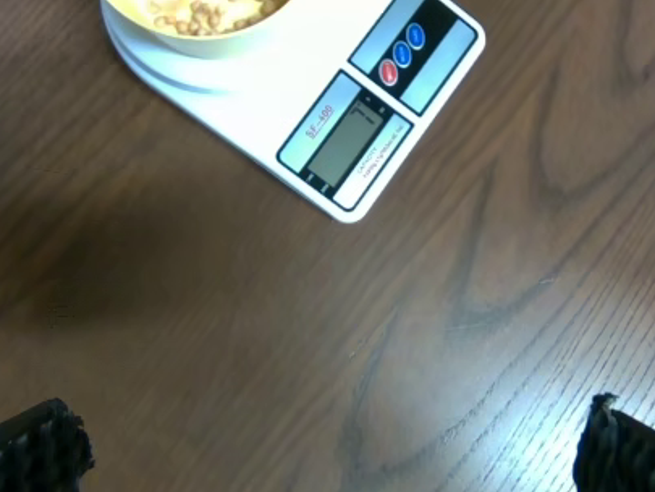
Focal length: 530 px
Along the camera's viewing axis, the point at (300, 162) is 30.7 cm out.
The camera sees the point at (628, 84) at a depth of 34.0 cm.
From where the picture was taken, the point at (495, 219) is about 32.6 cm away.
